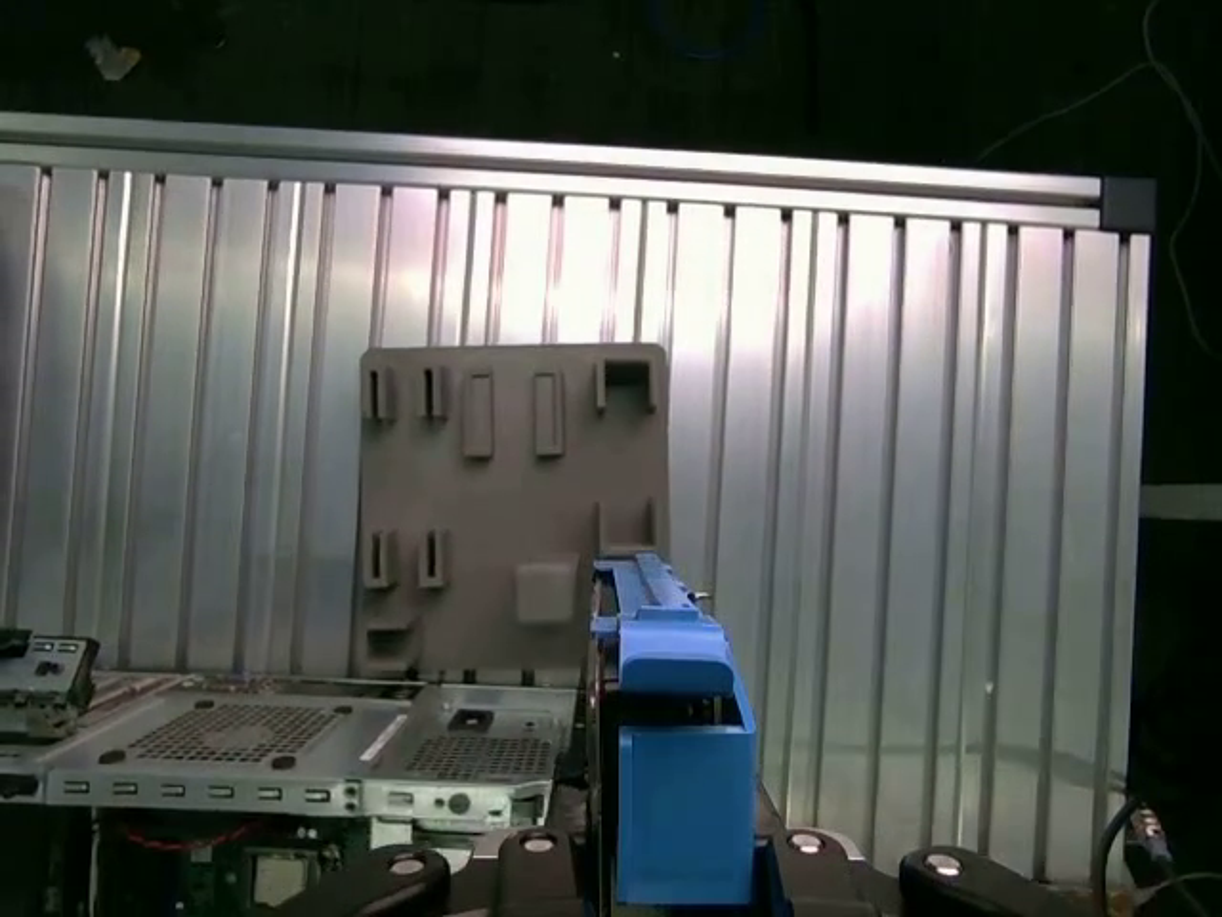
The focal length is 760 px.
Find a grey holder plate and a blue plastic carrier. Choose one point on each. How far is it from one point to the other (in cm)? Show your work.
Grey holder plate: at (512, 507), depth ≈ 50.8 cm
Blue plastic carrier: at (667, 755), depth ≈ 11.1 cm
Gap across the image ≈ 7.6 cm
Depth gap = 50.8 − 11.1 = 39.7 cm
Straight-line distance = √(gap across the image² + depth gap²) = √(7.6² + 39.7²) = 40.4 cm
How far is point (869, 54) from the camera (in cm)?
132.7
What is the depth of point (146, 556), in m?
0.513
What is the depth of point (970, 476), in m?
0.520
